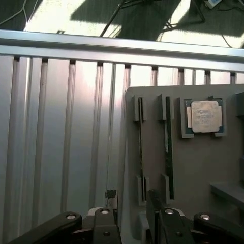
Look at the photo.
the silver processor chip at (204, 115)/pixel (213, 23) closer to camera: The silver processor chip at (204, 115).
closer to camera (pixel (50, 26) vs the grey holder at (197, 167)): The grey holder at (197, 167).
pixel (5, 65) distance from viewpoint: 0.285 m.
